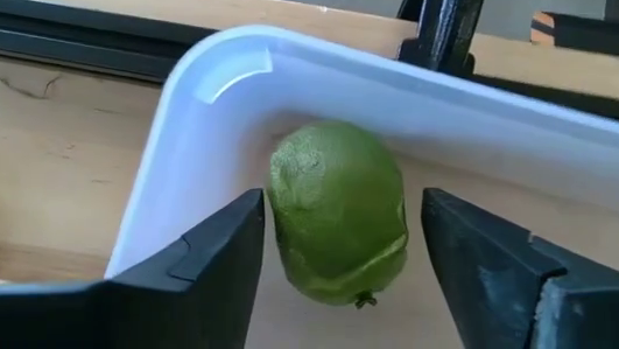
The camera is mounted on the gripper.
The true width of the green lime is 1.4 in.
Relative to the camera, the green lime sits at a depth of 3.9 in.
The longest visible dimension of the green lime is 2.0 in.
